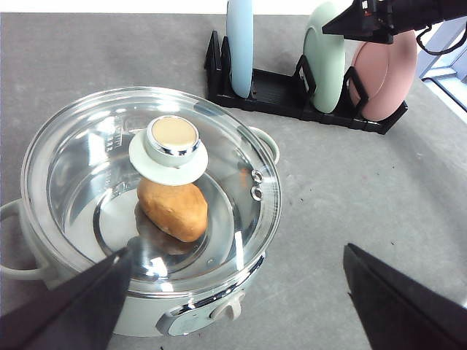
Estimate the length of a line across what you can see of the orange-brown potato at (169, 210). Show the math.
True size ≈ 7.5 cm
Endpoints: (140, 207), (207, 214)
Size in the image = √((207 - 140)² + (214 - 207)²) = 67 px
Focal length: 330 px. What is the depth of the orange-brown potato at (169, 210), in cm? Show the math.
Depth = focal length · true size / size in the image = 330 · 7.5 / 67 = 36.9 cm
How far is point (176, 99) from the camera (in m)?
0.40
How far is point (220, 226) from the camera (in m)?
0.42
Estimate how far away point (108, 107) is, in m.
0.36
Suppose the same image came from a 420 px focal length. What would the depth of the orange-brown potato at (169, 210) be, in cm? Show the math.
Depth = focal length · true size / size in the image = 420 · 7.5 / 67 = 47.0 cm
